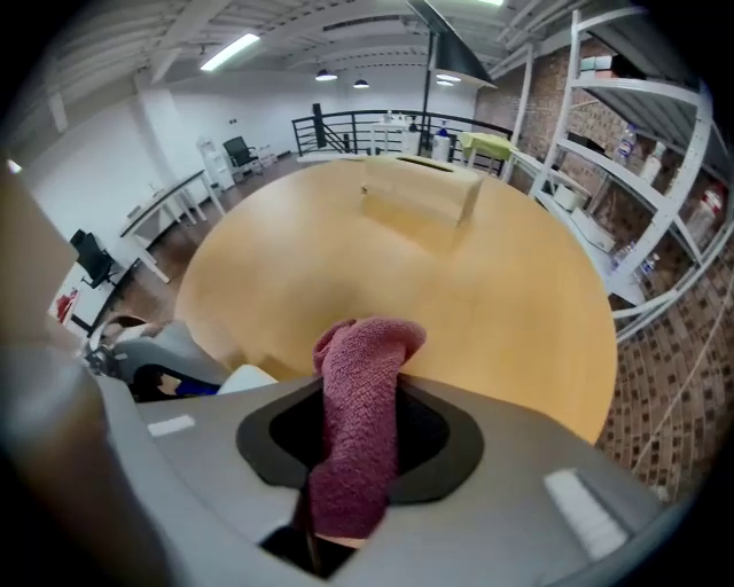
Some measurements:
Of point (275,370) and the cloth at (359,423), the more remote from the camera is point (275,370).
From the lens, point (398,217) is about 322 mm away.
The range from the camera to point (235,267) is 269 mm.
